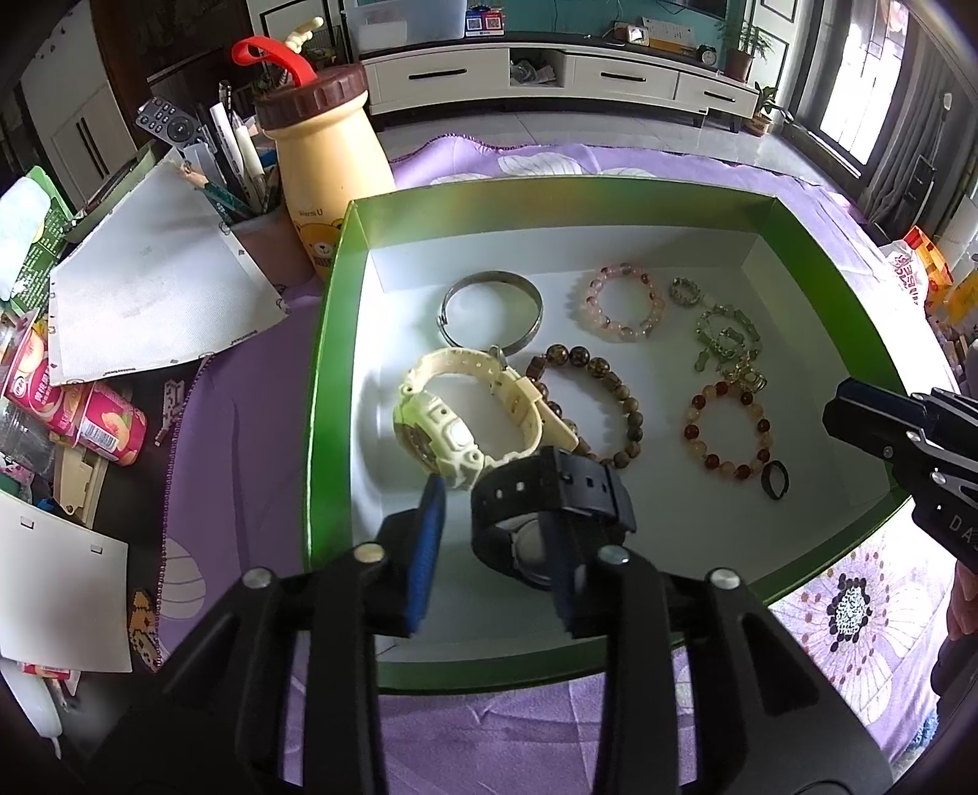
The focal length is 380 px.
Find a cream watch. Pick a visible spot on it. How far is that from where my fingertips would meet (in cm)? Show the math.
Where the fingertips would meet: pixel (488, 485), depth ≈ 13.1 cm
Cream watch: pixel (429, 428), depth ≈ 13.7 cm
Ahead = object depth − fingertip depth = 13.7 − 13.1 = 0.6 cm
Right of the fingertips ≈ -2.2 cm
Down from the fingertips ≈ -2.0 cm
Distance = √(ahead² + right² + down²) = √(0.6² + (-2.2)² + (-2.0)²) = 3.0 cm
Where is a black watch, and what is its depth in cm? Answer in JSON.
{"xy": [562, 484], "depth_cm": 9.9}
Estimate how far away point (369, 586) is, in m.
0.07
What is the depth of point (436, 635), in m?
0.13
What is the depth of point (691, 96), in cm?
124.5
